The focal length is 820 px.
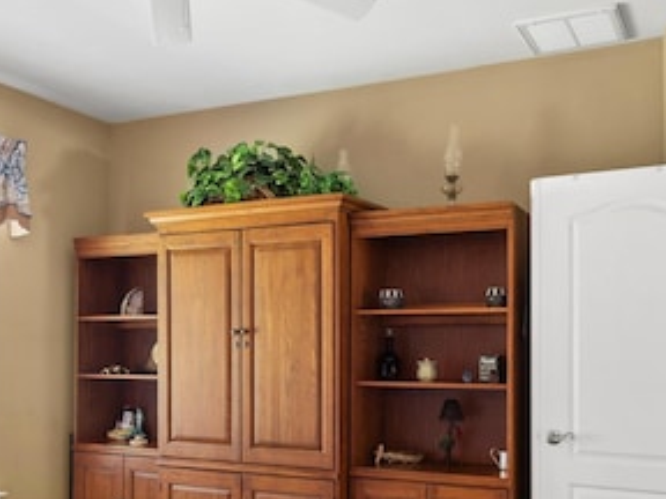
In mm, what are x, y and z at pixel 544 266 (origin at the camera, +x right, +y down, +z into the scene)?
(920, 83, 3585)

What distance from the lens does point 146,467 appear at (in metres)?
4.34

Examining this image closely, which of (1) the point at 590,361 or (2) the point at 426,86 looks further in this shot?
(2) the point at 426,86

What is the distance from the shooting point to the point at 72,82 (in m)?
4.47

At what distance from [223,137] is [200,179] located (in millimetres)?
678

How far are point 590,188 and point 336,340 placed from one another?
1.30 meters

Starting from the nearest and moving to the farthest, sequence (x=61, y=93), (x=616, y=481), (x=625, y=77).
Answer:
(x=616, y=481)
(x=625, y=77)
(x=61, y=93)

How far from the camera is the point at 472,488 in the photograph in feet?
11.6

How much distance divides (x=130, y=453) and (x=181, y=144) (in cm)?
188

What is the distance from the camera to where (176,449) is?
13.5ft

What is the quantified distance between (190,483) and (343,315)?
1.19 m

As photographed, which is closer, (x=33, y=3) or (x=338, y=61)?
(x=33, y=3)

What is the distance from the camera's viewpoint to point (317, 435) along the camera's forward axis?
3778 mm

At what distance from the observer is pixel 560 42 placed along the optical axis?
3913 mm

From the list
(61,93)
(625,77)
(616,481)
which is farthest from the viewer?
(61,93)

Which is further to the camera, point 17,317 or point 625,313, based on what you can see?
point 17,317

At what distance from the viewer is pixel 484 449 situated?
3.99 meters

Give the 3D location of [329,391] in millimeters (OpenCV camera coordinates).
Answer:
(-18, 670, 3769)

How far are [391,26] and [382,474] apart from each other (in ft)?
6.68

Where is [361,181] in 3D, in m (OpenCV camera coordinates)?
(0.15, -0.36, 4.49)

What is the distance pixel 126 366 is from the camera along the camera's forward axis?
4976 millimetres

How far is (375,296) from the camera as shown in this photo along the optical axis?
4149mm

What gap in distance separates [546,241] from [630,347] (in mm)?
573
